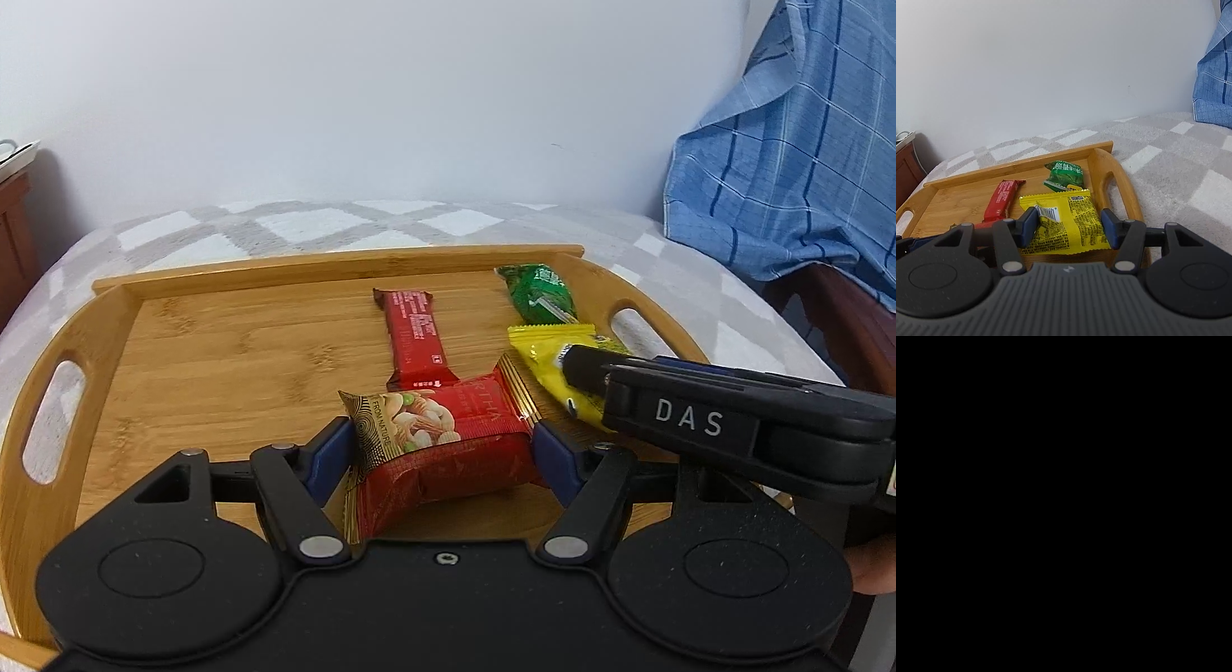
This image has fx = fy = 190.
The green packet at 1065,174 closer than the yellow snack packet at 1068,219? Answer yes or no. no
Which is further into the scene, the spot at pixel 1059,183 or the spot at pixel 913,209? It's the spot at pixel 913,209.
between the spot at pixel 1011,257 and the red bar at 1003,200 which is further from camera It would be the red bar at 1003,200.
